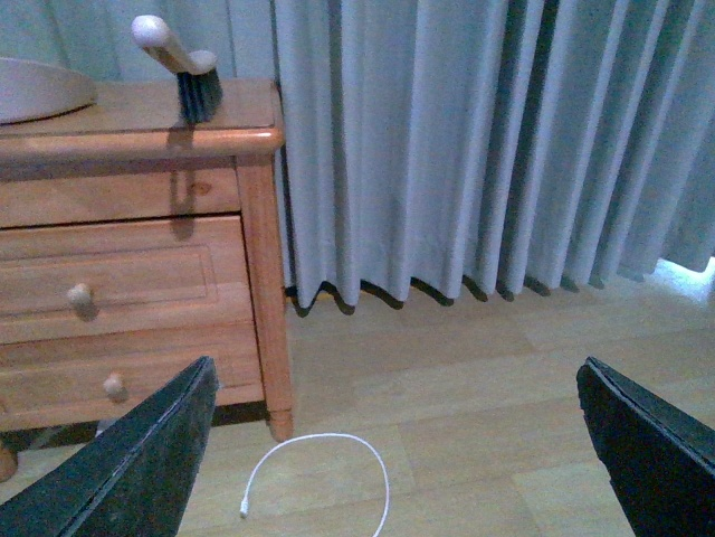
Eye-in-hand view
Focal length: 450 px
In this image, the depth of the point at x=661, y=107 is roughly 845 millimeters.
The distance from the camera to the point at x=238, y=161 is 466 millimeters.
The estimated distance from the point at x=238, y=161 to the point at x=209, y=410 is 408 millimeters.
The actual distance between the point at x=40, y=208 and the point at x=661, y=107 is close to 1025 millimeters.
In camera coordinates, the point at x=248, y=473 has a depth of 690 millimeters.
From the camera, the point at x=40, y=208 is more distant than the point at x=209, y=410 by 366 millimeters.
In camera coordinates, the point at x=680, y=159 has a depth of 909 millimeters.
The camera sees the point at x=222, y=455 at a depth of 717 millimeters.
